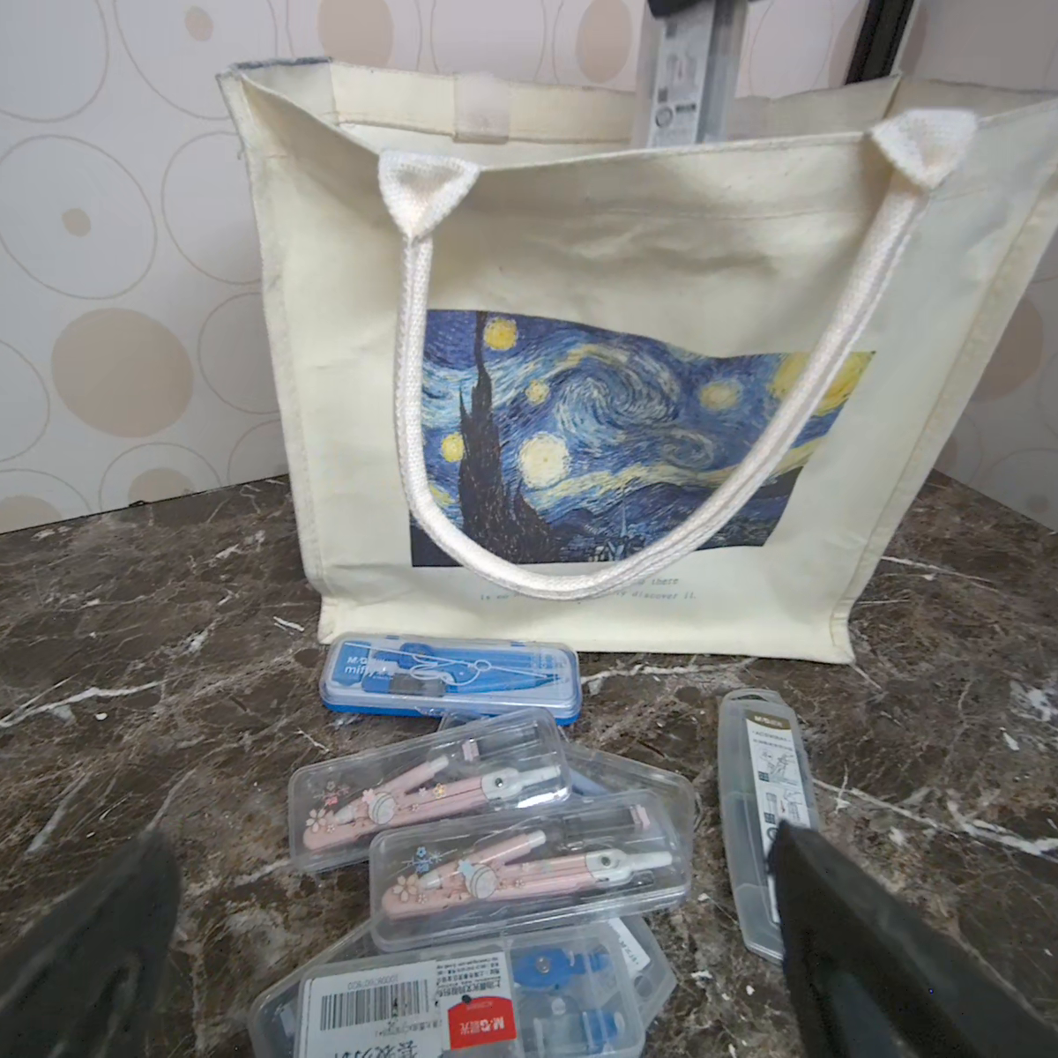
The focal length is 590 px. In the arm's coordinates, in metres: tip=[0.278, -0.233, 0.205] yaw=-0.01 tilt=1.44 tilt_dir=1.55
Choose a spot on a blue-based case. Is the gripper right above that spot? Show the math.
Blue-based case: at (388, 674)
Going straight down, the gripper lands: below the picture
Offset right in the picture ≈ -0.045 m
Offset up in the picture ≈ 0.200 m
Picture right, in the arm's axes = (cos(yaw), sin(yaw)) = (cos(-0.01), sin(-0.01)) = (1.000, -0.010)
Picture up, in the arm's axes = (-sin(yaw), cos(yaw)) = (0.010, 1.000)
Move = offset right × picture right + offset up × picture up = -0.045 × (1.000, -0.010) + 0.200 × (0.010, 1.000) = (-0.043, 0.200) m
New position = tip + move = (0.278, -0.233) + (-0.043, 0.200) = (0.235, -0.033) m
Length of the move = √((-0.043)² + 0.200²) = 0.205 m
Lined up (within 0.02 m)? 0.205 ≥ 0.02, so no
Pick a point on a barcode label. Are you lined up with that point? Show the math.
Barcode label: at (394, 1001)
Going straight down, the gripper lands: below the picture
Offset right in the picture ≈ -0.023 m
Offset up in the picture ≈ 0.038 m
Picture right, in the arm's axes = (cos(yaw), sin(yaw)) = (cos(-0.01), sin(-0.01)) = (1.000, -0.010)
Picture up, in the arm's axes = (-sin(yaw), cos(yaw)) = (0.010, 1.000)
Move = offset right × picture right + offset up × picture up = -0.023 × (1.000, -0.010) + 0.038 × (0.010, 1.000) = (-0.023, 0.038) m
New position = tip + move = (0.278, -0.233) + (-0.023, 0.038) = (0.255, -0.195) m
Length of the move = √((-0.023)² + 0.038²) = 0.044 m
Lined up (within 0.02 m)? 0.044 ≥ 0.02, so no
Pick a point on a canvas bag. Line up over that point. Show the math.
Canvas bag: at (617, 416)
Going straight down, the gripper lands: below the picture
Offset right in the picture ≈ 0.082 m
Offset up in the picture ≈ 0.250 m
Picture right, in the arm's axes = (cos(yaw), sin(yaw)) = (cos(-0.01), sin(-0.01)) = (1.000, -0.010)
Picture up, in the arm's axes = (-sin(yaw), cos(yaw)) = (0.010, 1.000)
Move = offset right × picture right + offset up × picture up = 0.082 × (1.000, -0.010) + 0.250 × (0.010, 1.000) = (0.085, 0.249) m
New position = tip + move = (0.278, -0.233) + (0.085, 0.249) = (0.363, 0.016) m
Length of the move = √(0.085² + 0.249²) = 0.263 m
Lined up already (within 0.02 m)? 0.263 ≥ 0.02, so no
